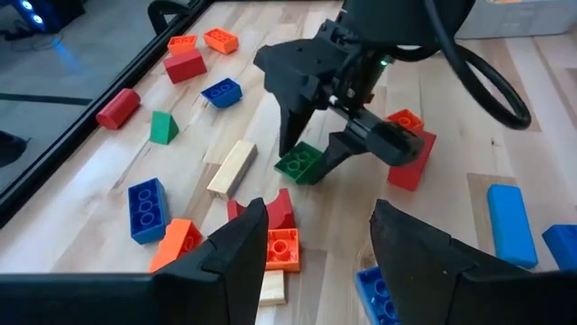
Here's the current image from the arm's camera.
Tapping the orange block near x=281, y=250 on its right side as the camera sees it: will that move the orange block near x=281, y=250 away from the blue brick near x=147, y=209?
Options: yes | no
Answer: no
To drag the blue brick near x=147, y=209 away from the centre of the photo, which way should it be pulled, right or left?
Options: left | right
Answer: left
